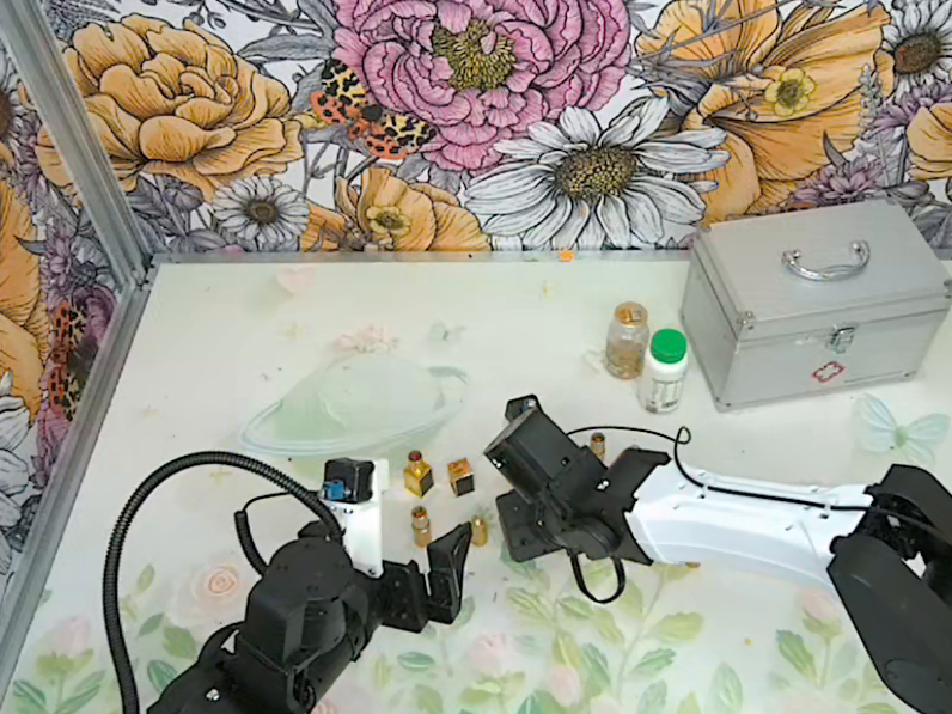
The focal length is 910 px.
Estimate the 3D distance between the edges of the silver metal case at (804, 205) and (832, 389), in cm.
21.7
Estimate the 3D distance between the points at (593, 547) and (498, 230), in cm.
64.6
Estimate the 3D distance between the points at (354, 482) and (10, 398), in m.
0.527
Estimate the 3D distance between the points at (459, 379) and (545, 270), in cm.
23.4
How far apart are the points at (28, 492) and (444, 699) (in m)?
0.539
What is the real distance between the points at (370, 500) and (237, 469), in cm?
10.5
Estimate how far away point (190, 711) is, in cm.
59.0
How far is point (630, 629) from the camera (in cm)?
91.3
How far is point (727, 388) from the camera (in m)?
1.047
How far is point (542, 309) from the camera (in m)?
1.182
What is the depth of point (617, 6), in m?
1.001
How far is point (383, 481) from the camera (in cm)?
72.1
